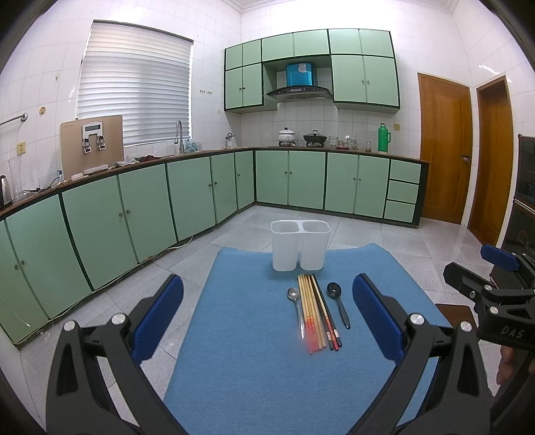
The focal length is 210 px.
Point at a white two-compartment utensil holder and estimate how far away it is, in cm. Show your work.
Location: (307, 237)
Opposite edges: (272, 245), (327, 245)
Span in the image = 327 - 272 = 55 px
Physical span ≈ 14.4 cm
Depth = focal length · physical span / span in the image = 210 · 14.4 / 55 = 55.0 cm
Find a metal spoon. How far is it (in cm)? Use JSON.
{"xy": [333, 289], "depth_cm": 45.5}
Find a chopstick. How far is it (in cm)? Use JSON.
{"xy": [337, 336], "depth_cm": 33.2}
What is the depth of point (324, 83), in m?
2.338
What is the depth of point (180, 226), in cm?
167.4
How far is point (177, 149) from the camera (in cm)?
204.5
